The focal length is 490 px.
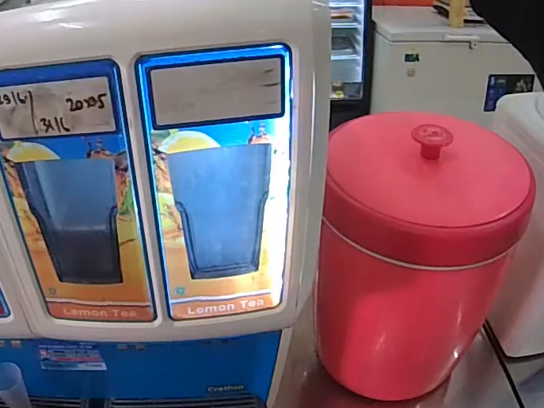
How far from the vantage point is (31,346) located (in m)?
0.624

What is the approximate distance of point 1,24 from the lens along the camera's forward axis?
0.299 m

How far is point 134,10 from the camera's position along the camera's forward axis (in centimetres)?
31.2

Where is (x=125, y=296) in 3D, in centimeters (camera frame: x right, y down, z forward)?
(-13.4, 8.8, 43.7)

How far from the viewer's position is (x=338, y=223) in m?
0.642

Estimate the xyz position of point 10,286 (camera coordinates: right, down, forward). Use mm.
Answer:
(-247, 86, 419)

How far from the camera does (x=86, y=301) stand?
0.439 meters

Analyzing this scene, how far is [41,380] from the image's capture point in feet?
2.150

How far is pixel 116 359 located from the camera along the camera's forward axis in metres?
0.680

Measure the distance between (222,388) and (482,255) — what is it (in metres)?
0.429

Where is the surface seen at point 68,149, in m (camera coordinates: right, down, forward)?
(-0.154, -0.040, 0.345)

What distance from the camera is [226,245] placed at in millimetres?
505

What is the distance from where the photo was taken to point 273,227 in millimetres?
424
